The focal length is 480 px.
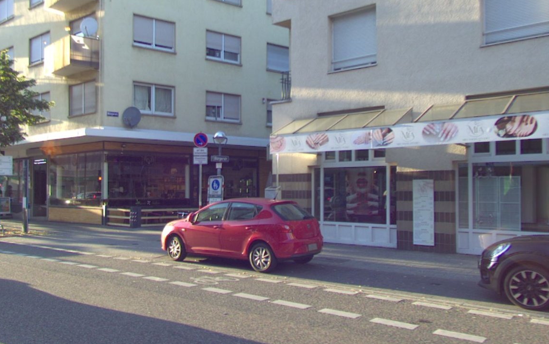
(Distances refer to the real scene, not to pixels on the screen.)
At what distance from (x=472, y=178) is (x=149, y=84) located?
15.0 metres

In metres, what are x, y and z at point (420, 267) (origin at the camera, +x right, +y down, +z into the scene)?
(3.01, 1.93, 10.47)

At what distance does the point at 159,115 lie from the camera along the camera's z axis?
22.0 metres

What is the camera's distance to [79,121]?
21.3 m

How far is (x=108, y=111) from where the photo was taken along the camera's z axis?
2043cm

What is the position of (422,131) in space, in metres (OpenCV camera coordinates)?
(3.30, -0.88, 11.26)

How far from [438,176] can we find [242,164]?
561 inches

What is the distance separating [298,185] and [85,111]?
12.0 meters

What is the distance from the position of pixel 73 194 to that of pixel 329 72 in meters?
13.6

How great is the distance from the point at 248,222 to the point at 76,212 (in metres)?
14.3

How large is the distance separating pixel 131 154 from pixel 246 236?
1535 centimetres

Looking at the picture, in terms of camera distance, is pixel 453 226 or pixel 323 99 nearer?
pixel 453 226

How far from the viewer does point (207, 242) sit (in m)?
10.2

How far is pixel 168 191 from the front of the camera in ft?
91.0

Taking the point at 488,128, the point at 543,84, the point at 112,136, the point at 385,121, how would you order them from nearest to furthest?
the point at 488,128 → the point at 543,84 → the point at 385,121 → the point at 112,136

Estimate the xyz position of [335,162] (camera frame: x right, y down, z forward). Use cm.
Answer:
(175, -27, 1415)

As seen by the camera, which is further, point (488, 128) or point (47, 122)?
point (47, 122)

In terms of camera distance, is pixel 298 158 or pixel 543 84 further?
pixel 298 158

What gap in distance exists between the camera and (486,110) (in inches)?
472

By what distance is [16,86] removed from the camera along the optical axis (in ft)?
57.3

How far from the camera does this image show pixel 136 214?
62.3 feet

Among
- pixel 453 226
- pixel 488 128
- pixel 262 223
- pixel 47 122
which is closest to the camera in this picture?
pixel 262 223

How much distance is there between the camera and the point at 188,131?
2307cm
